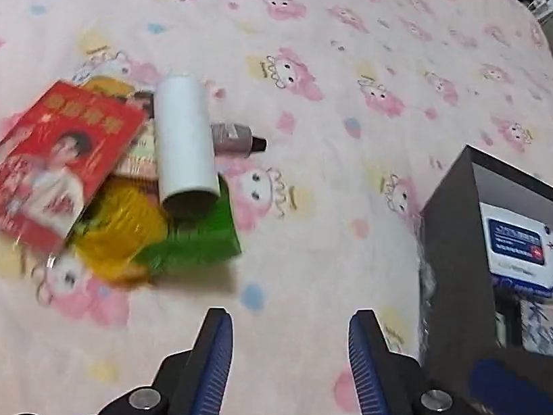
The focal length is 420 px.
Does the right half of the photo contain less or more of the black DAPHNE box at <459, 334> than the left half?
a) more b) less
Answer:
a
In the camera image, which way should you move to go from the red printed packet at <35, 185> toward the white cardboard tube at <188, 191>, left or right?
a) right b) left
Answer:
a
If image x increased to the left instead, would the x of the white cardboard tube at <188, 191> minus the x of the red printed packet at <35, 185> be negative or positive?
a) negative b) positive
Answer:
a
